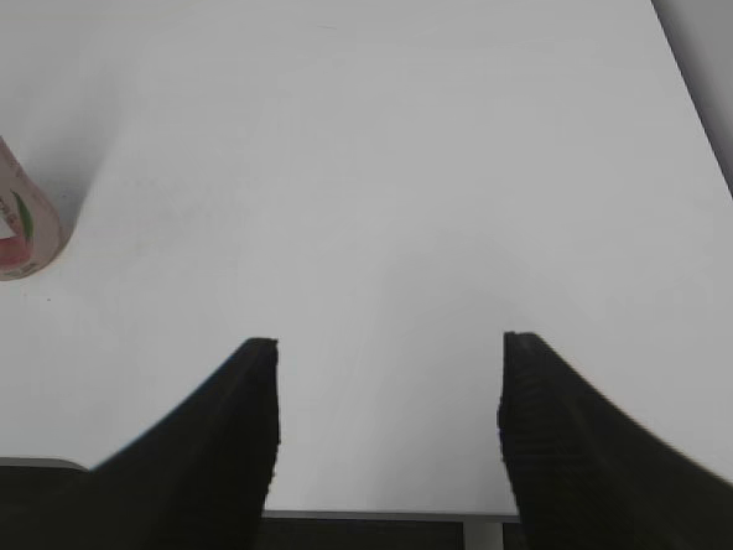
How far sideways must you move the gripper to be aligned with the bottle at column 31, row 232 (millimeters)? Left: 226 mm
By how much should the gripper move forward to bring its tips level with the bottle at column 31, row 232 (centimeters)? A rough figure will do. 27 cm
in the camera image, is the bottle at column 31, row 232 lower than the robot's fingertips No
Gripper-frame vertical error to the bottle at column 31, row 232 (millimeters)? Down: 77 mm
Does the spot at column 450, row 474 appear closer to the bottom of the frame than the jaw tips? Yes
